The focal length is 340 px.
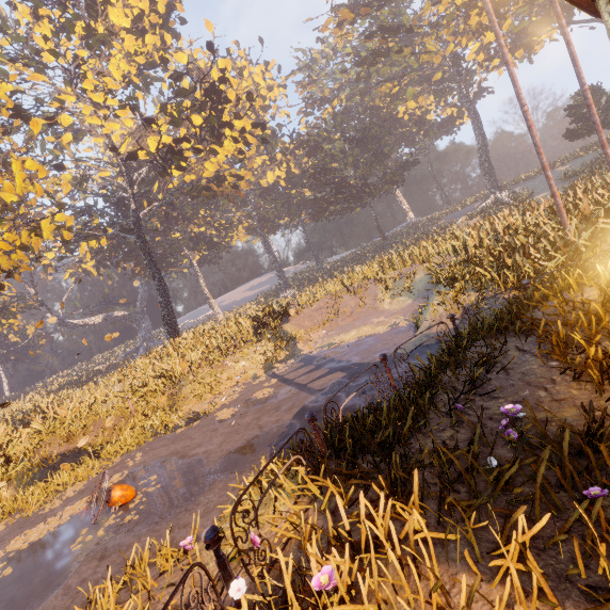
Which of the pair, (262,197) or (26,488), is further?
(262,197)

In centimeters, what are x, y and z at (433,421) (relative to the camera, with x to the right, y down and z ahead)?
(168, 151, 450)

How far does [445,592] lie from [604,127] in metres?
42.9

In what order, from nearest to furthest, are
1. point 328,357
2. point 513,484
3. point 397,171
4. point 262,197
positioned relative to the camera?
point 513,484
point 328,357
point 397,171
point 262,197

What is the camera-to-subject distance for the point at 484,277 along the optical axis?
1092 cm

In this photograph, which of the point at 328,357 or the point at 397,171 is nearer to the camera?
the point at 328,357

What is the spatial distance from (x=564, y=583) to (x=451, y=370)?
3598 mm

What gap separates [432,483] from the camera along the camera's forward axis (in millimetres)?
3287

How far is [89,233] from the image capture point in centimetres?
3105

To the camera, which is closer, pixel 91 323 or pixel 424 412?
pixel 424 412

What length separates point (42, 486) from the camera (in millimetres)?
10591

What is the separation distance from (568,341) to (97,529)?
9.11 metres

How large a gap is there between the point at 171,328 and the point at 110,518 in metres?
21.0

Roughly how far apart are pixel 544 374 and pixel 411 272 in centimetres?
1374

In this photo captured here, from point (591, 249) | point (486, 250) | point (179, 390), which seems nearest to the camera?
point (591, 249)

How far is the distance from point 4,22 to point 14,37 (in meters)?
0.79

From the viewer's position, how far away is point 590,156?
34781 mm

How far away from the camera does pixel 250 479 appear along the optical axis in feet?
18.0

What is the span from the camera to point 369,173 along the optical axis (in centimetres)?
4111

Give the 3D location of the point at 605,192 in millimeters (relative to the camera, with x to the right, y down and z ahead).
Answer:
(10000, -3766, 11101)

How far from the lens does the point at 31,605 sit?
5539 mm

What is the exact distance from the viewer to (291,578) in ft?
11.1

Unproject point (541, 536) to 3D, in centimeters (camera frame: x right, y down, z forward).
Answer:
(165, 161, 242)
